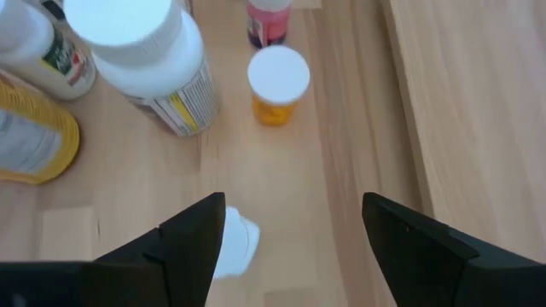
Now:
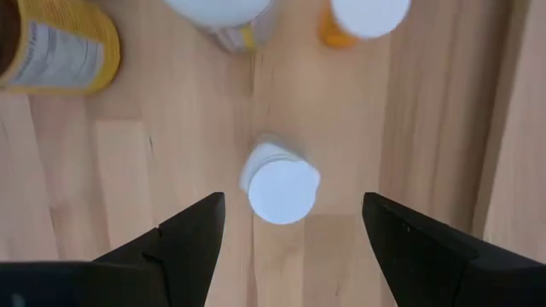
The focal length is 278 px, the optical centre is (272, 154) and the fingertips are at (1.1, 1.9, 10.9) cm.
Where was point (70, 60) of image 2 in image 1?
[23, 141]
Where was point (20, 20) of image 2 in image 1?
out of view
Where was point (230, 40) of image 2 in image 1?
[169, 117]
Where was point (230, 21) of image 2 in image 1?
[158, 90]
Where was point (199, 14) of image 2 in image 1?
[129, 85]
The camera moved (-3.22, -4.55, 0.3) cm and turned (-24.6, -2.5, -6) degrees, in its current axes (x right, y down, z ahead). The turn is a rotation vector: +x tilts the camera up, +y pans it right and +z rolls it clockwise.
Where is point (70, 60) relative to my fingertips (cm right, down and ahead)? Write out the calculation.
Match in image 1: (23, 141)
Lens distortion: small
With the camera's turn undone = (23, 141) rotated by (24.6, 2.5, 6) degrees = (20, -16)
Shift in y = -16 - 60 = -76 px
Pixels from centre = -16 - 154 = -170 px
Depth = (focal length × move down - pixels from centre × move ahead) / shift = (278 × (-4.55) - (-170) × 0.3) / (-76) = (-1264.9 - (-51)) / (-76) = -1213.9 / (-76) = 16.0 cm
Right of the camera ≈ -11.8 cm
Down from the camera ≈ -5.5 cm
From the fingertips = (right, down, depth) - fingertips = (-11.8, -5.5, 16.0) - (1.1, 1.9, 10.9) = (-12.9, -7.4, 5.1) cm
Between the fingers? no
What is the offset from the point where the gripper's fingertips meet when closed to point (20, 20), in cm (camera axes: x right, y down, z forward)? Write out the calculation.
Match in image 1: out of view, so can't triangulate
Estimated depth ≈ 12.7 cm
Right of the camera = (x - centre x) × depth / focal length = (20 - 272) × 12.7 / 278 = -11.5 cm
Down from the camera = (y - centre y) × depth / focal length = (20 - 154) × 12.7 / 278 = -6.1 cm
From the fingertips = (right, down, depth) - fingertips = (-11.5, -6.1, 12.7) - (1.1, 1.9, 10.9) = (-12.6, -8.0, 1.8) cm
Between the fingers? no
